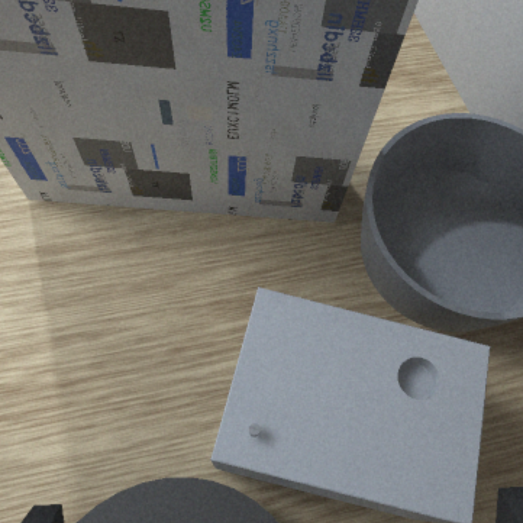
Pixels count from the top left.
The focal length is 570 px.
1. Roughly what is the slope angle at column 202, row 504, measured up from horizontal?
0 deg.
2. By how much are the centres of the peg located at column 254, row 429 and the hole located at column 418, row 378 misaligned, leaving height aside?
0.07 m.
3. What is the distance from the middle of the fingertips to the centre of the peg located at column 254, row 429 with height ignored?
0.03 m.
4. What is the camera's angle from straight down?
23 deg.
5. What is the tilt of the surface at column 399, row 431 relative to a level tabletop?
0 deg.
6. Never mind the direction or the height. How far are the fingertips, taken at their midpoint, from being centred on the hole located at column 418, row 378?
0.08 m.
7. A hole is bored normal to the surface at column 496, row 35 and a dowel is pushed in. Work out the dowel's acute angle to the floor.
0 deg.
